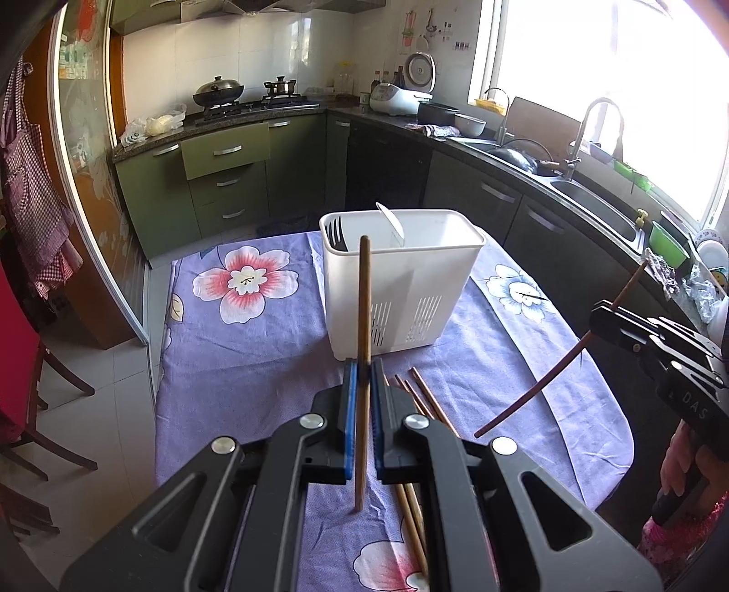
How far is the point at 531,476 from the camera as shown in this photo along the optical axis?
51 mm

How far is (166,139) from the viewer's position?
1003mm

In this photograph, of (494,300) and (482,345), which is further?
(494,300)

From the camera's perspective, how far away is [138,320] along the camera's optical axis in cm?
103.9

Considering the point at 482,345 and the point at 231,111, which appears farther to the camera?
the point at 231,111

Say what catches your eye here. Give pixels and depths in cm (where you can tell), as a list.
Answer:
- light wooden chopstick (363,319)
- purple flowered tablecloth (255,364): 30.7 cm
- white utensil holder (410,283): 24.6 cm

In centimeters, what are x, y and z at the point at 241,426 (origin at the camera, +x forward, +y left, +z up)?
(25.3, 12.6, -13.3)

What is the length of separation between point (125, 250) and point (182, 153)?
0.583 meters

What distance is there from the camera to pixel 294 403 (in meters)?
0.279

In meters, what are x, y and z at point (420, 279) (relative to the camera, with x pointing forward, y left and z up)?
(0.246, -0.052, 0.017)

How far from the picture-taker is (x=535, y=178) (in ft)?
2.352

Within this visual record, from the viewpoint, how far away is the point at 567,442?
0.809ft

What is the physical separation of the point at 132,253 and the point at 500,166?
1.805m

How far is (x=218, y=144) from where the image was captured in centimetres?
114.0

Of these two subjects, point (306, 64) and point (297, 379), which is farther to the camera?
point (306, 64)

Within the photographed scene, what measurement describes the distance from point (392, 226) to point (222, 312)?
0.261m

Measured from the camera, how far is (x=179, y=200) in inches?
50.63

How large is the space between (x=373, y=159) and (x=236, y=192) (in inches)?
33.11
